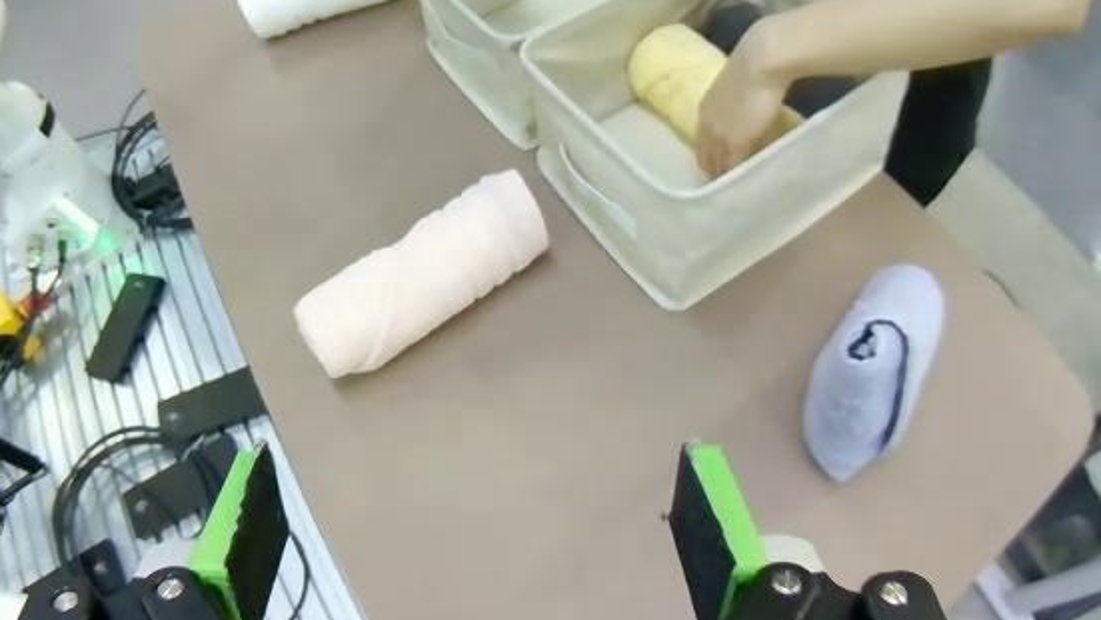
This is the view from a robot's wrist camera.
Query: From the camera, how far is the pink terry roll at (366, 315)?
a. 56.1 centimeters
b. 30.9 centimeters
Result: a
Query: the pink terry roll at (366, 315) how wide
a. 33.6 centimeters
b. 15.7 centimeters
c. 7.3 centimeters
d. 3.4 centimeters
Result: c
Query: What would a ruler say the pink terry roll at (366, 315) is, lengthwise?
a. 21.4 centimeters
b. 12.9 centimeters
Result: a
